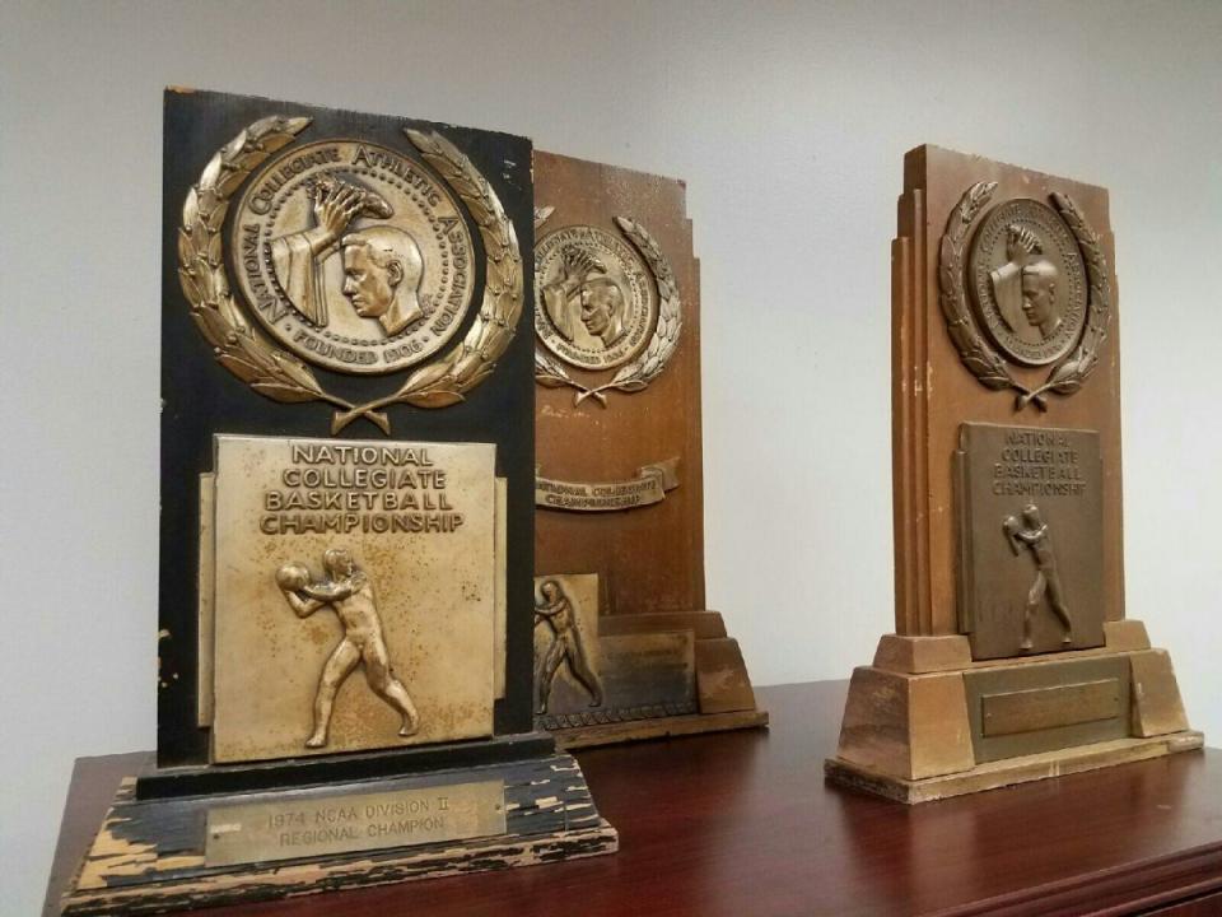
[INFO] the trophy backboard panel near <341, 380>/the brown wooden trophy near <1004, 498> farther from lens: the brown wooden trophy
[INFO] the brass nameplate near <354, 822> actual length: 17.4 centimetres
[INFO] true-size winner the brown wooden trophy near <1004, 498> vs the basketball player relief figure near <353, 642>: the brown wooden trophy
